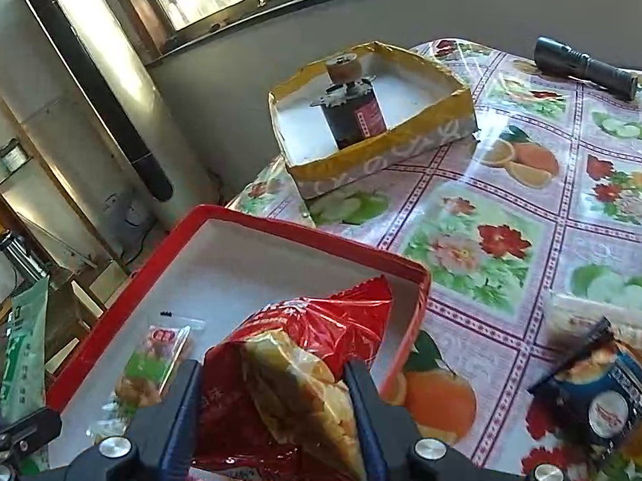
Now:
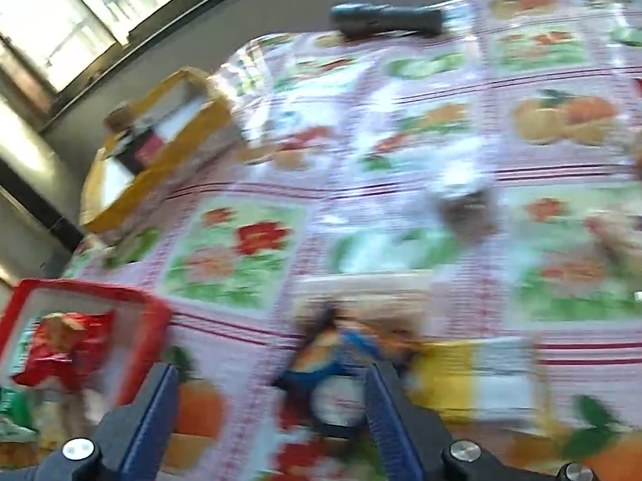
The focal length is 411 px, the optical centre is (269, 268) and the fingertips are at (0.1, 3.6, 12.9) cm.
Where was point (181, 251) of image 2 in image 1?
[422, 229]
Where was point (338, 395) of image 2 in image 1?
[608, 409]
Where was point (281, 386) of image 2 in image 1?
[534, 392]
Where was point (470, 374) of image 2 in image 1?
out of view
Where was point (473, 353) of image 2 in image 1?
out of view
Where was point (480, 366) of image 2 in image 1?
out of view
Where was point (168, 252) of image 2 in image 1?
[406, 226]
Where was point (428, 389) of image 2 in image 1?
out of view
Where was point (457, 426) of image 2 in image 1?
out of view
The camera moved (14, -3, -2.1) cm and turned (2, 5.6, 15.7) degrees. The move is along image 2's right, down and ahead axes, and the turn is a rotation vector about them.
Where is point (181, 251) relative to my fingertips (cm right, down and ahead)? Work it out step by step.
Same point in image 1: (422, 229)
Lens distortion: small
Corrected for the turn = (422, 229) rotated by (-2, -5.6, -15.7) degrees = (364, 211)
Parallax in x = 364 - 181 = 183 px
Pixels from centre = 364 - 269 = 95 px
Depth = (focal length * move right - pixels from centre * move ahead) / parallax = (411 * 14 - 95 * (-2.1)) / 183 = (5754 - (-199.5)) / 183 = 5953.5 / 183 = 32.5 cm
Right of the camera: about -7.1 cm
Down from the camera: about -1.4 cm
Offset = (right, down, depth) - fingertips = (-7.1, -1.4, 32.5) - (0.1, 3.6, 12.9) = (-7.2, -5.0, 19.6) cm
Between the fingers? no
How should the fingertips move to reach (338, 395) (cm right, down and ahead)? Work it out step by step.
Same point in image 1: (608, 409)
Lens distortion: too large to triangulate
Estimated depth: about 18.3 cm
Right of the camera: about 3.2 cm
Down from the camera: about 5.9 cm
Offset = (right, down, depth) - fingertips = (3.2, 5.9, 18.3) - (0.1, 3.6, 12.9) = (3.1, 2.3, 5.4) cm
Between the fingers? no
